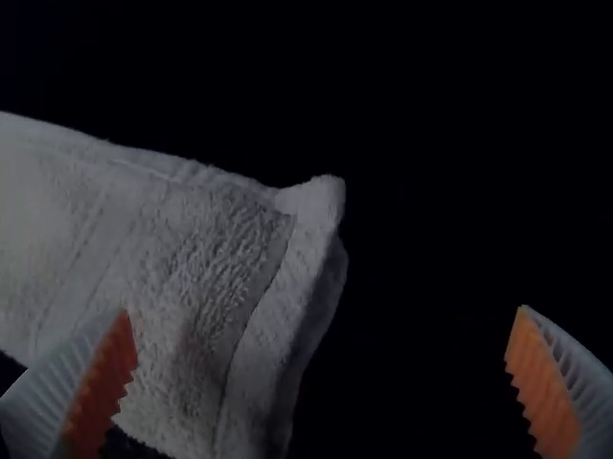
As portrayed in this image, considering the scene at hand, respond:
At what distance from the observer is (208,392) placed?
14.8 centimetres

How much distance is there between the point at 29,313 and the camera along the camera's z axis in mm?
177

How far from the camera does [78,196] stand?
0.187 meters

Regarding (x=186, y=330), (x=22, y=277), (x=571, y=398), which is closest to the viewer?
(x=571, y=398)

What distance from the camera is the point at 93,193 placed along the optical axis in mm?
186

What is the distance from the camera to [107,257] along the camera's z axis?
0.174 meters

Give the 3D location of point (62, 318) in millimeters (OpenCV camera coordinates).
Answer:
(-92, 29, 172)

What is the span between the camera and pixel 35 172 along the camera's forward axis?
0.648 ft

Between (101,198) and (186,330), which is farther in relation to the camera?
(101,198)

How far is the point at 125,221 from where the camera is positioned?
17.7 cm

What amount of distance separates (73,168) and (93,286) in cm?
5.4

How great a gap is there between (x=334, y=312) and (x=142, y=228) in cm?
7.1

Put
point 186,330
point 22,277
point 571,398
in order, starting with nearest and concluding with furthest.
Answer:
point 571,398, point 186,330, point 22,277

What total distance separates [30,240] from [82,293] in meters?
0.041

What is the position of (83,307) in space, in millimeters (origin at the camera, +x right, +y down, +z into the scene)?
(-81, 24, 170)

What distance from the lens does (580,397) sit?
9.1cm

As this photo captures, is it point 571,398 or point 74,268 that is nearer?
point 571,398

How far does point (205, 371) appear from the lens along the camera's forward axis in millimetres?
150

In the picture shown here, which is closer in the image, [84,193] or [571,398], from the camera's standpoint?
[571,398]

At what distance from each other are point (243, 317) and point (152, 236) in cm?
4.5

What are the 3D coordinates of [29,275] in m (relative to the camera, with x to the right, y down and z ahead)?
(-0.114, 0.015, 0.183)

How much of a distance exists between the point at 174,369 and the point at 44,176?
108 mm
